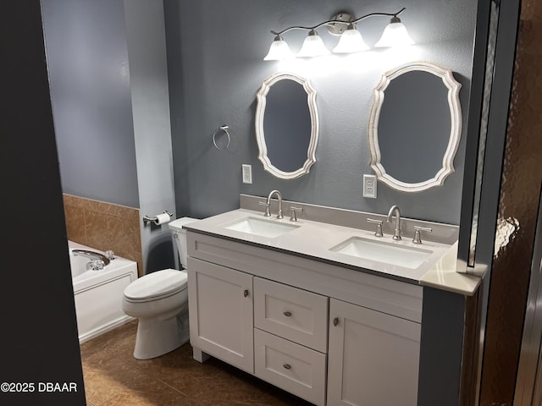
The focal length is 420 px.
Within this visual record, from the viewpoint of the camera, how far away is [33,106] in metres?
0.34

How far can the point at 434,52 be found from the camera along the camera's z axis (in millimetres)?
1912

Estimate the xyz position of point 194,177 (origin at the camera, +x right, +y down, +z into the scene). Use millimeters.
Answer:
(-559, -188, 3027)

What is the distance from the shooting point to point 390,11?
2010mm

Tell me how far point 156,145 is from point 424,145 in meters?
1.88

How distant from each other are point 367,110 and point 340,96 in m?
0.18

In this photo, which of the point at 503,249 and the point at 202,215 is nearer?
the point at 503,249

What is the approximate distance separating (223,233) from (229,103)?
958 mm

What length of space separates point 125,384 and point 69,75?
233 cm

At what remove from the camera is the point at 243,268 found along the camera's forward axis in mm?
2139

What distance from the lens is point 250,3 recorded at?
2498mm

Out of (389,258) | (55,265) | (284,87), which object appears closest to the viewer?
(55,265)

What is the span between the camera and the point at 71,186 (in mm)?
3516

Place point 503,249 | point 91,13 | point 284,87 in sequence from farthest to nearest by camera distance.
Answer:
point 91,13, point 284,87, point 503,249

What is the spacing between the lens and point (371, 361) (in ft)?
5.85

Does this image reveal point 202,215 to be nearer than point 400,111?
No

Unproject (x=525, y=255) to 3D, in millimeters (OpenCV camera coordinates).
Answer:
(678, 141, 1105)

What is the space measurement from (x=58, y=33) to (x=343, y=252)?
2.78m

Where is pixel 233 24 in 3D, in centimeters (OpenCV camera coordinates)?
(-24, -112, 260)

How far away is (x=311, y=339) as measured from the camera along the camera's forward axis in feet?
6.37

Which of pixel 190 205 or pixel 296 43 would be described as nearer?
pixel 296 43

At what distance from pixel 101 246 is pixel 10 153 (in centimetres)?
326

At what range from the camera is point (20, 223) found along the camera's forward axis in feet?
1.16
